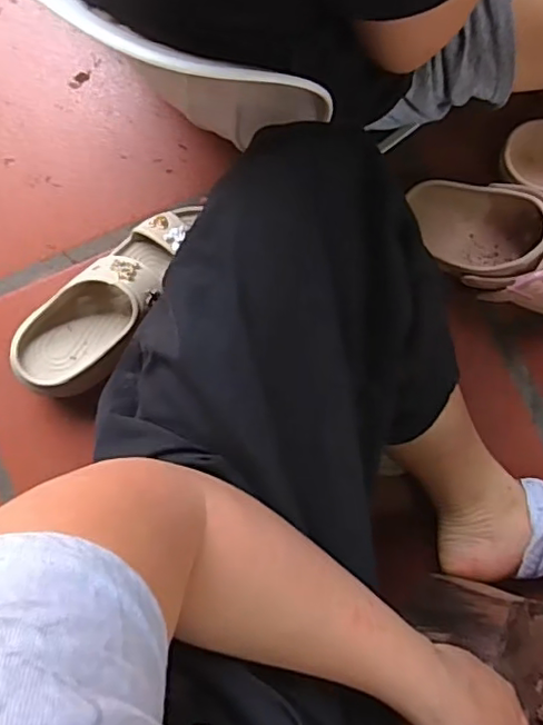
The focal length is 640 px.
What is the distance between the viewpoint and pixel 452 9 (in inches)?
16.93

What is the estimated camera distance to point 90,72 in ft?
2.220

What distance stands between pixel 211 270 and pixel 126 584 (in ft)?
0.712

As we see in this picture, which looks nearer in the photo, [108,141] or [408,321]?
[408,321]

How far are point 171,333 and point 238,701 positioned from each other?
0.687 ft

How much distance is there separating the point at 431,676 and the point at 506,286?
0.337 metres

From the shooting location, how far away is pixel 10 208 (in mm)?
680

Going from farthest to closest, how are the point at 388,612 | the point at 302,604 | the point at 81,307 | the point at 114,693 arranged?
the point at 81,307, the point at 388,612, the point at 302,604, the point at 114,693

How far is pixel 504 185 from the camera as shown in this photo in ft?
1.970

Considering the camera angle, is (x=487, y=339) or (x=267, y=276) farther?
(x=487, y=339)

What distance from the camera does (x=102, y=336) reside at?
2.065ft

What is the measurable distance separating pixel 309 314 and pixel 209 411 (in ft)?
0.288

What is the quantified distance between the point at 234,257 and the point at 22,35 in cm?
48.6

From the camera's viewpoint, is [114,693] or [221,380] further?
[221,380]

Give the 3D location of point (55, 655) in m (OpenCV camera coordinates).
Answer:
(-0.053, 0.071, 0.172)

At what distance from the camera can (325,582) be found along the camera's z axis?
0.388 meters

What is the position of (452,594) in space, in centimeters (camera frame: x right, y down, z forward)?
(15.5, 19.4, 56.4)

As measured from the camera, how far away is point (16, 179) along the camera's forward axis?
2.235 feet

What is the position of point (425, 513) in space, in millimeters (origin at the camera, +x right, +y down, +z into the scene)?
(149, 142, 630)

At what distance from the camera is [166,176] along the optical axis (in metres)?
0.678

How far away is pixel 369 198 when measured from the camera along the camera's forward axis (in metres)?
0.395

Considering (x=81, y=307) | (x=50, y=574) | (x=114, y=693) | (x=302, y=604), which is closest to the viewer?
(x=114, y=693)

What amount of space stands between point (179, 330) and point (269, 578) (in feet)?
0.513
